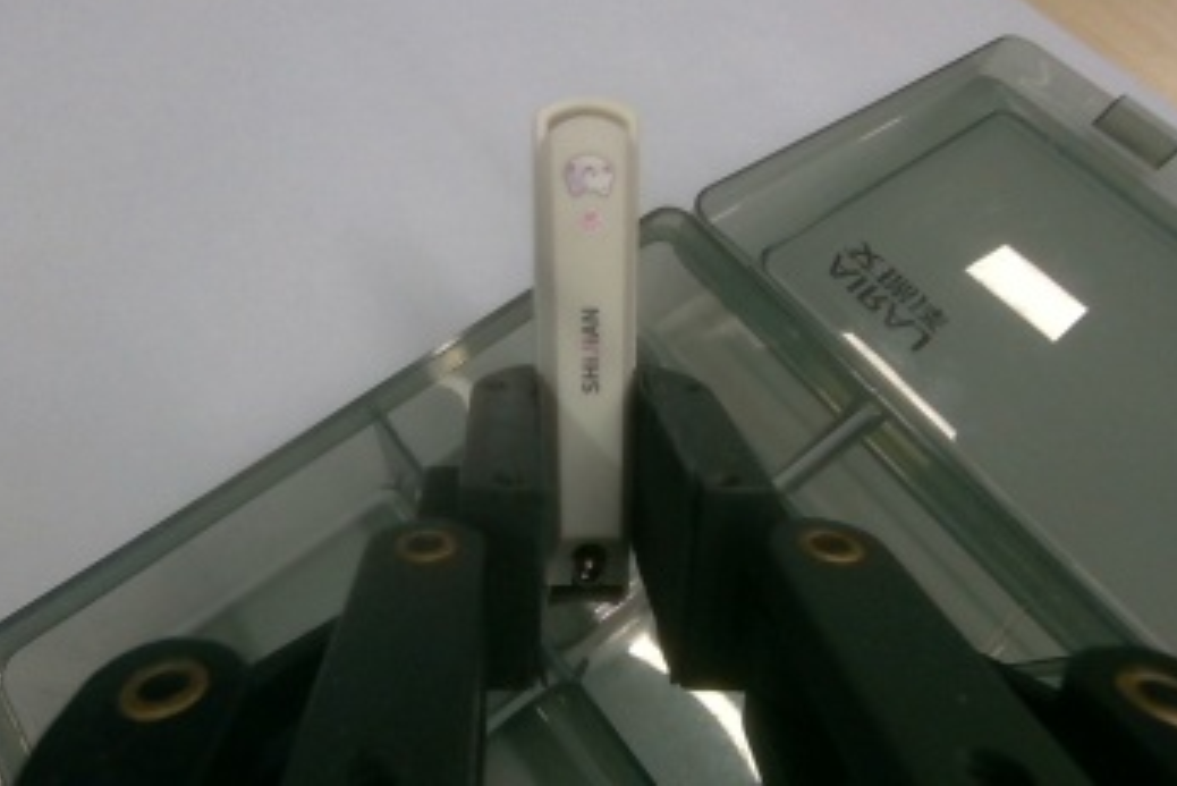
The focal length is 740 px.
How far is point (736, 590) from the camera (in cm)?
7.4
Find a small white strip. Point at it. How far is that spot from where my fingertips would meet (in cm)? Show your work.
Where the fingertips would meet: at (574, 420), depth ≈ 11.2 cm
Small white strip: at (1005, 270), depth ≈ 17.2 cm
Ahead = object depth - fingertip depth = 17.2 - 11.2 = 6.0 cm
Right of the fingertips ≈ 10.6 cm
Down from the fingertips ≈ -3.2 cm
Distance = √(ahead² + right² + down²) = √(6.0² + 10.6² + (-3.2)²) = 12.6 cm
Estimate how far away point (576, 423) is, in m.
0.09
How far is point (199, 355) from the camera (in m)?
0.16
